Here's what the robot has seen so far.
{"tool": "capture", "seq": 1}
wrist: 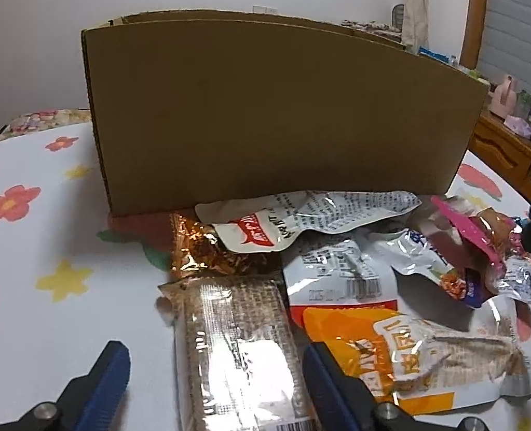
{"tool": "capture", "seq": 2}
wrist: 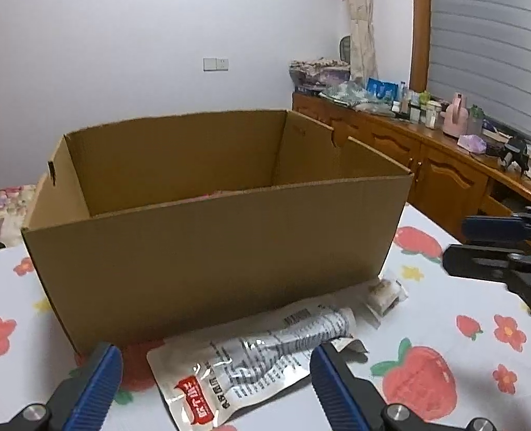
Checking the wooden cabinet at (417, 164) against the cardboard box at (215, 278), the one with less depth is the cardboard box.
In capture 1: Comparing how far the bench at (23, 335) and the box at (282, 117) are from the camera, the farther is the box.
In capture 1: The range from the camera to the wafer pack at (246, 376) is 10.5 cm.
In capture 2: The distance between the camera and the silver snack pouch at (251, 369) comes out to 20.7 cm.
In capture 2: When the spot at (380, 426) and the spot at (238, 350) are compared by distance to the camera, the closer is the spot at (380, 426).
